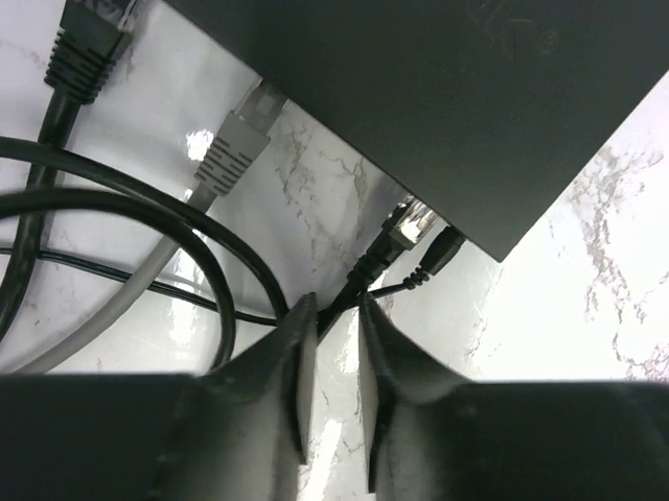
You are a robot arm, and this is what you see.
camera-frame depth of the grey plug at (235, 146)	115mm
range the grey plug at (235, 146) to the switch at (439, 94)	57mm
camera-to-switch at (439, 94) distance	105mm
